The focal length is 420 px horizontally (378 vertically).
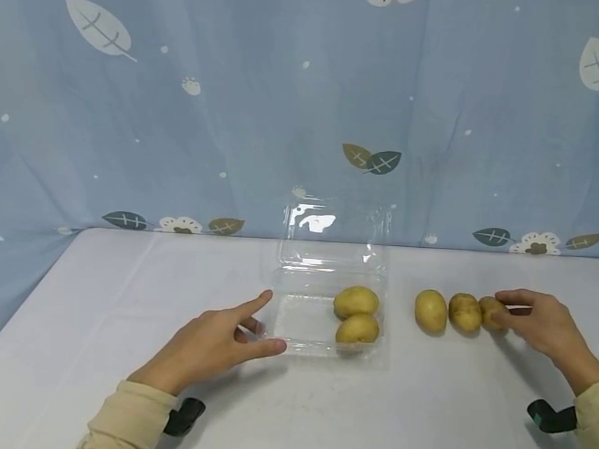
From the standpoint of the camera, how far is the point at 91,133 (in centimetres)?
62.4

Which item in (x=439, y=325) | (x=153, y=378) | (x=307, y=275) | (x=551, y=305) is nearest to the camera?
(x=153, y=378)

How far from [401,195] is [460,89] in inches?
8.16

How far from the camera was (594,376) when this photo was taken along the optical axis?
0.441 metres

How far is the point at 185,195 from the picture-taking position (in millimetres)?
701

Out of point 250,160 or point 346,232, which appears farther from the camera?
point 346,232

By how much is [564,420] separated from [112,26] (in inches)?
28.65

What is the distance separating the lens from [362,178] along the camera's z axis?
2.121 feet

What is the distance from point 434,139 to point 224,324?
0.387 meters

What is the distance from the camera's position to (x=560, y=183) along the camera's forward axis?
2.029ft

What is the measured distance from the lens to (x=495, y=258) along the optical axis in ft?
2.400

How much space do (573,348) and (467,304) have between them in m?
0.155

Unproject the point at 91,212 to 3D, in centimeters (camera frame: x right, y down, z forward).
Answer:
(-33.1, -2.4, 73.8)

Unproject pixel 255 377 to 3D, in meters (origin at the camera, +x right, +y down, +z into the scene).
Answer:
(-0.053, 0.214, 0.572)

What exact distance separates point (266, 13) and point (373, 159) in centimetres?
26.3

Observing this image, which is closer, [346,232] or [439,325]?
[439,325]

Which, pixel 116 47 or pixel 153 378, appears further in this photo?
pixel 116 47

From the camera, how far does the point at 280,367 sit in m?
0.579

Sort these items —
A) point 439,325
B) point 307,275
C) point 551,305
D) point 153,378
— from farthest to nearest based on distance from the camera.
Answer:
point 307,275 → point 439,325 → point 551,305 → point 153,378

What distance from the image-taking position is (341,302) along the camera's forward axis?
62.4 cm

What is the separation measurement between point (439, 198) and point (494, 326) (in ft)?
0.743

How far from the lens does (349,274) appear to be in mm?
691

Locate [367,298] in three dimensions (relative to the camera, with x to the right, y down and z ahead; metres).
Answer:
(0.098, 0.117, 0.613)
